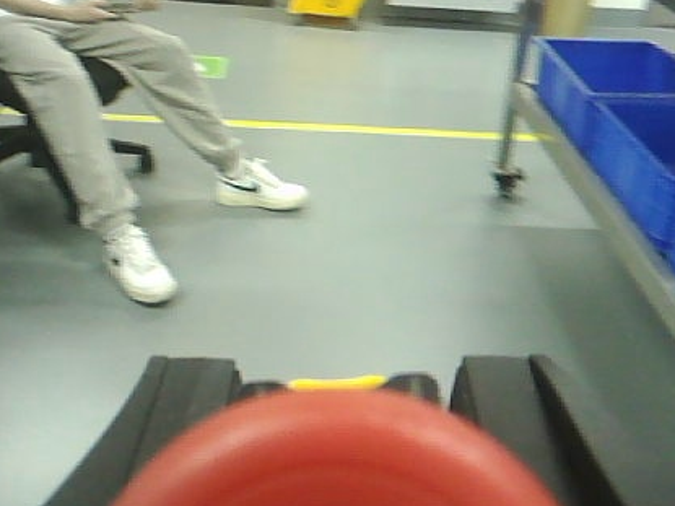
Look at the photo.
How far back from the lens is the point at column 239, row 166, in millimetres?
around 2385 mm
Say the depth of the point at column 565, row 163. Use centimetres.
around 199.7 cm
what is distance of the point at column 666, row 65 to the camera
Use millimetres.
around 2221 mm
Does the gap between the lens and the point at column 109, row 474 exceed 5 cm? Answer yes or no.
yes
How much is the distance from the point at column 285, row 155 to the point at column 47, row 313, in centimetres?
around 111.1 cm
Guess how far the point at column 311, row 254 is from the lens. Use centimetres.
around 223.0 cm
